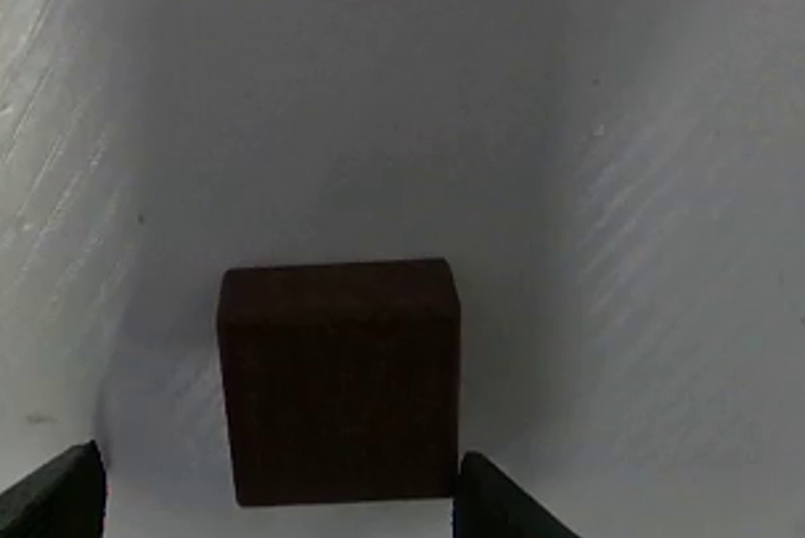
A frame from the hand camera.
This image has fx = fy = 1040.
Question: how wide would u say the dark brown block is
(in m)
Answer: 0.03

